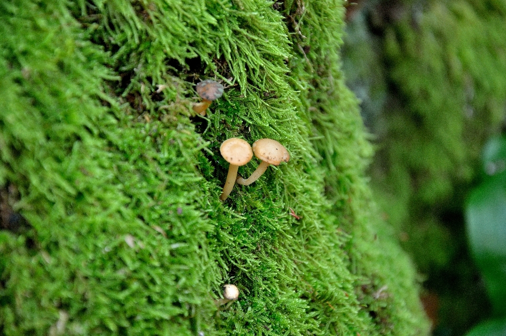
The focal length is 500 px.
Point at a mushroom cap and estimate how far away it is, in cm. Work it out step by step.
Location: (270, 151)
Edge pixels: (253, 144), (289, 158)
Size in pixels = √((289 − 253)² + (158 − 144)²) = 39 px
Actual size ≈ 1.5 cm
Distance = focal length × actual size / size in pixels = 500 × 1.5 / 39 = 19.2 cm
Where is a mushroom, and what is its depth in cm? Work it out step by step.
Location: (235, 160)
Edge pixels: (224, 200), (239, 138)
Size in pixels = √((239 − 224)² + (200 − 138)²) = 64 px
Actual size ≈ 2.4 cm
Distance = focal length × actual size / size in pixels = 500 × 2.4 / 64 = 18.8 cm
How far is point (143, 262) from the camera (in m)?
0.172
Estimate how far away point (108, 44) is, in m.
0.180
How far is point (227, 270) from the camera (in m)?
0.196
